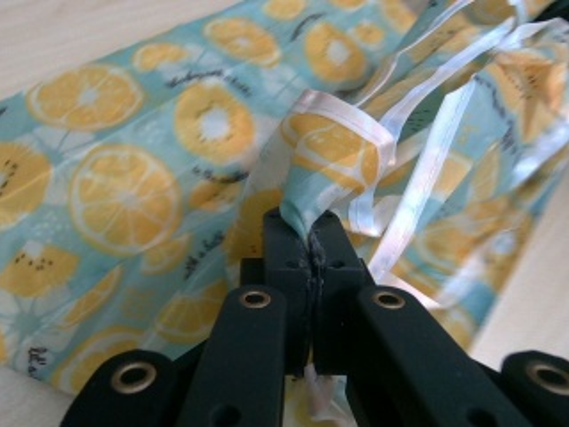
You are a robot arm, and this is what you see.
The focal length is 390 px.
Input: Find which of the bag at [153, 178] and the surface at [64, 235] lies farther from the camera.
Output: The bag at [153, 178].
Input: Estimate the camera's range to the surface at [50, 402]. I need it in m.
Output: 0.134 m.
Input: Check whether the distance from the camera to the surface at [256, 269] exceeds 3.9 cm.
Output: Yep.
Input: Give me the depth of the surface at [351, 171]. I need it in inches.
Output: 4.1 in.
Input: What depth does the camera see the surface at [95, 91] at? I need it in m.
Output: 0.205 m.
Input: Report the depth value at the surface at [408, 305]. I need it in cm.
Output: 7.1 cm.
